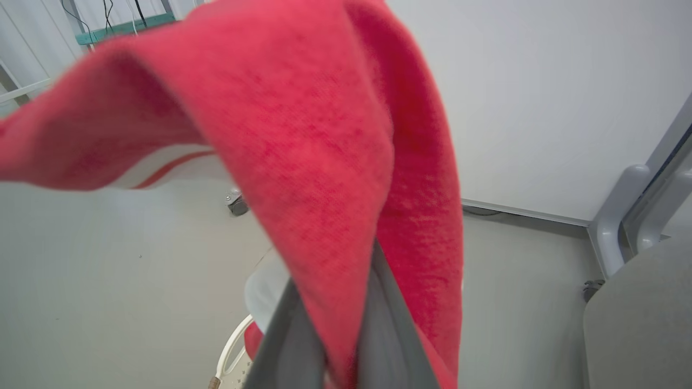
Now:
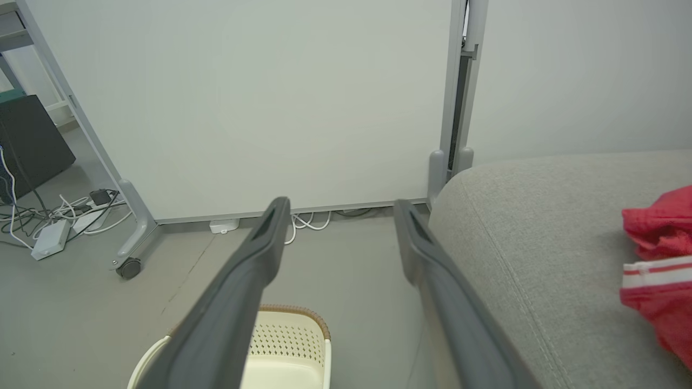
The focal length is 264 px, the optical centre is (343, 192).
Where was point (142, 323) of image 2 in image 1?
[241, 265]
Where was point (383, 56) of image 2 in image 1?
[616, 12]
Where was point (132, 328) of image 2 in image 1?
[232, 267]
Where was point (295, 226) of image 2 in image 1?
hidden
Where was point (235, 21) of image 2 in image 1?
out of view
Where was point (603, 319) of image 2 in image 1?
out of view
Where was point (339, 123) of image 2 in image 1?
[506, 100]
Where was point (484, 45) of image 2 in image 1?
out of view
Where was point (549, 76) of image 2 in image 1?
out of view
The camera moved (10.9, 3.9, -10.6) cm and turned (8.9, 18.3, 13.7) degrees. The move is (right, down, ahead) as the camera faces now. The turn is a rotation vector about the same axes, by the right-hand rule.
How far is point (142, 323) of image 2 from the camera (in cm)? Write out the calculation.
In image 1: (241, 265)
Lens distortion: too large to triangulate
Estimated depth ~ 64.3 cm
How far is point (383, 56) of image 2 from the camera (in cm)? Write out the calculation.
In image 1: (616, 12)
Lens distortion: too large to triangulate
Estimated depth ~ 60.4 cm
